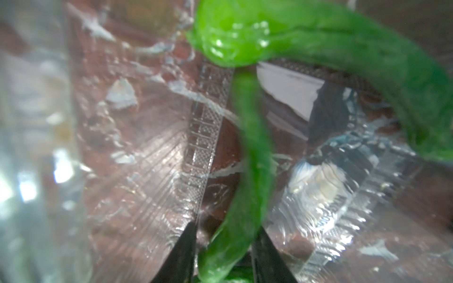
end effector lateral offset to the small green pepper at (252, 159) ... Right 0.6 in
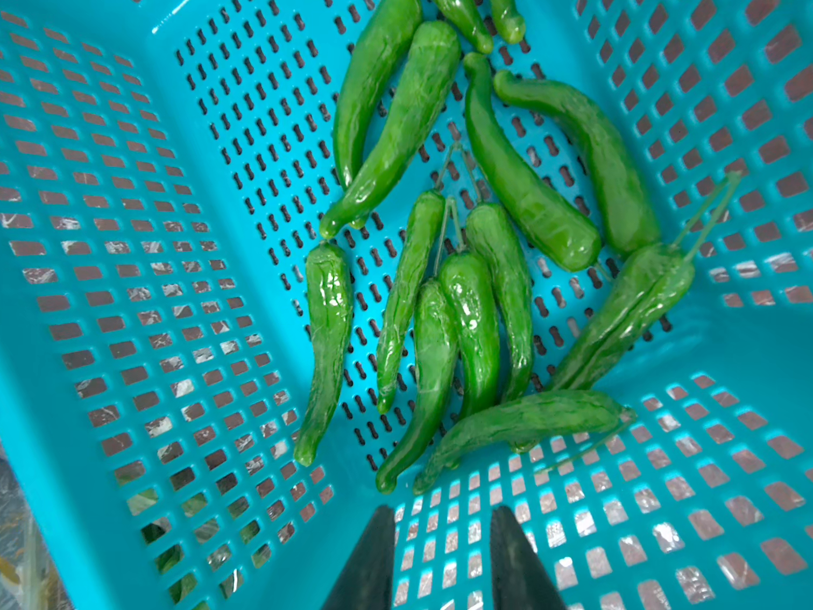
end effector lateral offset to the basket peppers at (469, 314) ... Right 0.5 in
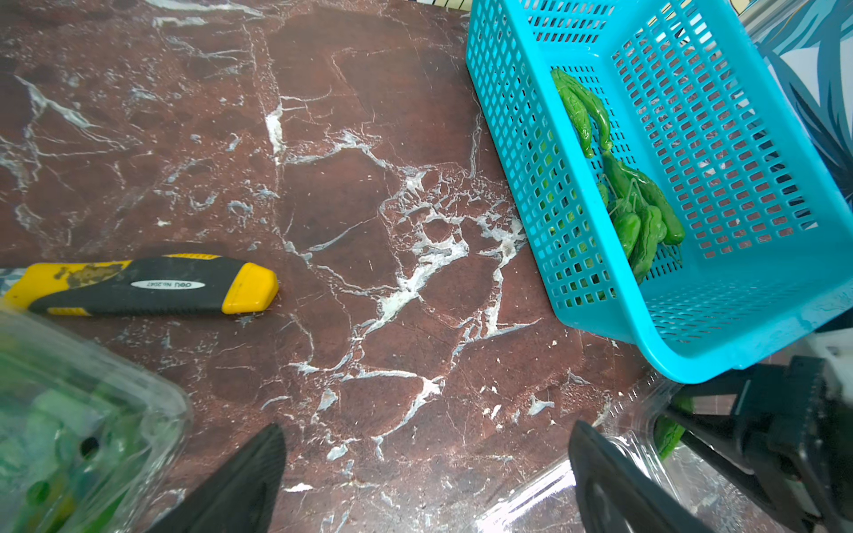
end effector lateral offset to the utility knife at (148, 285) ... Left 6.5 in
